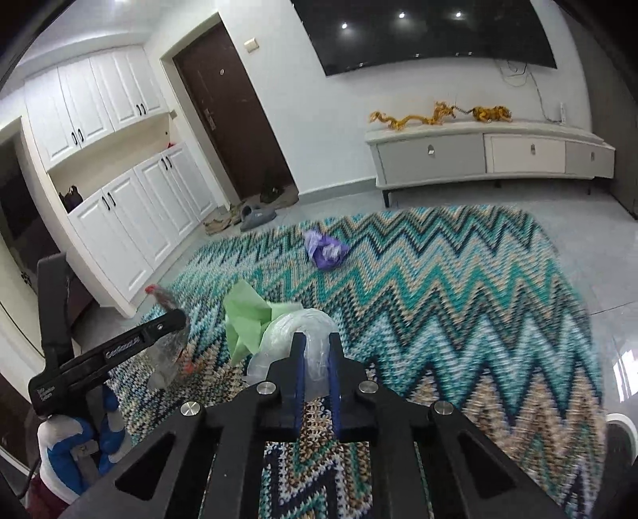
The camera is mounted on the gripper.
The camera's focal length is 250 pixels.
The surface at (197,192) is more remote from the camera than the surface at (310,489) by 2072 mm.
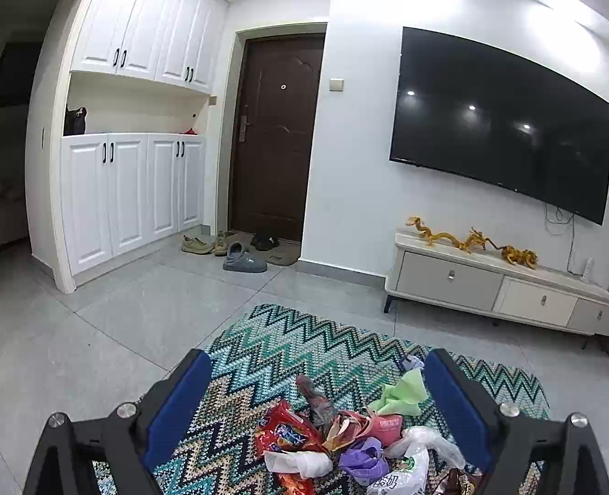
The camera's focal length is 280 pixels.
The surface at (306,127) is more remote from the camera than the surface at (481,58) by 1131 mm.
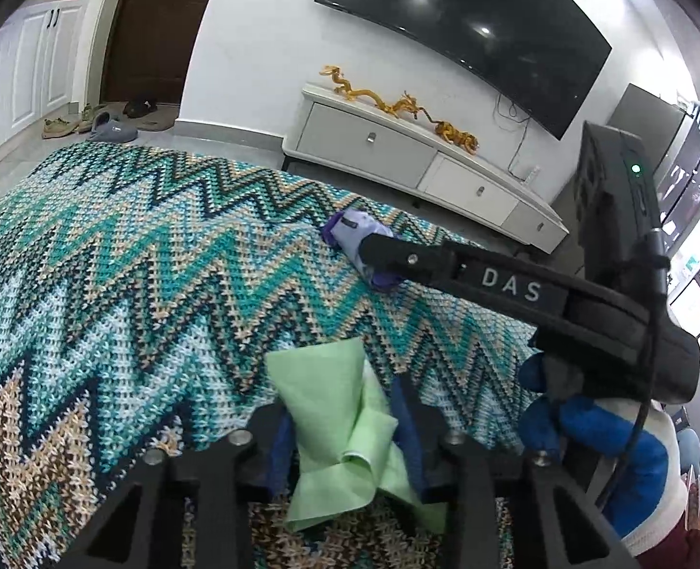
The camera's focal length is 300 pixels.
The surface at (499,106) is more remote from the camera than the surface at (348,333) by 1145 mm.
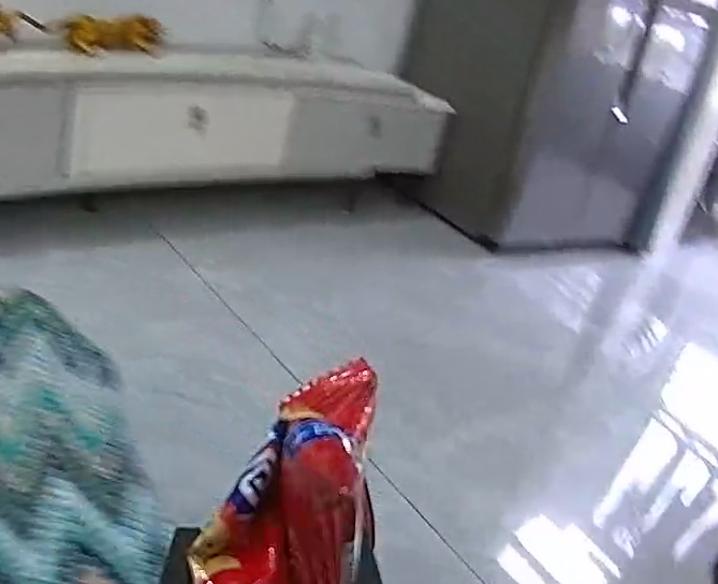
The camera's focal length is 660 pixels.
The surface at (465,131) is more remote from the camera than the surface at (89,289) by 769 mm.
